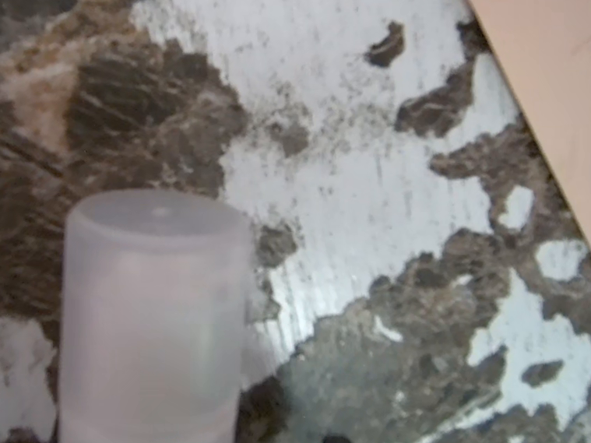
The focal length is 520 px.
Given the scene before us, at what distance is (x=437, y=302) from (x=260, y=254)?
42 millimetres

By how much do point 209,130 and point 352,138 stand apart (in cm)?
2.9

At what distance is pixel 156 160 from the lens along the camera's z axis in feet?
0.30

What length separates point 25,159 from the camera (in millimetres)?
82

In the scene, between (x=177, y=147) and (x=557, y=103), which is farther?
(x=557, y=103)

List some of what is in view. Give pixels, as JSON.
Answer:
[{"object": "glue stick", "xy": [150, 347]}]

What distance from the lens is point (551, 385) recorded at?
139mm

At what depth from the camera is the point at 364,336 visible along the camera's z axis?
11.6 cm

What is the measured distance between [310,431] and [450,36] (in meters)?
0.08

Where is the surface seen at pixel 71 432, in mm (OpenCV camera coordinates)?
(-32, 27, 71)

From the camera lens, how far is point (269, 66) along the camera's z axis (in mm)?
96

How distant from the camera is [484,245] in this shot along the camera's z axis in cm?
12.3

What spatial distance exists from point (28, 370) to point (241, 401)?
42mm

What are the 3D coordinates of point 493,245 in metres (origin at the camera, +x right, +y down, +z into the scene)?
(0.041, 0.004, 0.124)

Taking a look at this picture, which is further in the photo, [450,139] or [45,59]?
[450,139]

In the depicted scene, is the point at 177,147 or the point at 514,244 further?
the point at 514,244

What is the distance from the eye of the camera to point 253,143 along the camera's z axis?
0.10 metres

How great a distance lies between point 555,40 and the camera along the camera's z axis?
11.6 centimetres
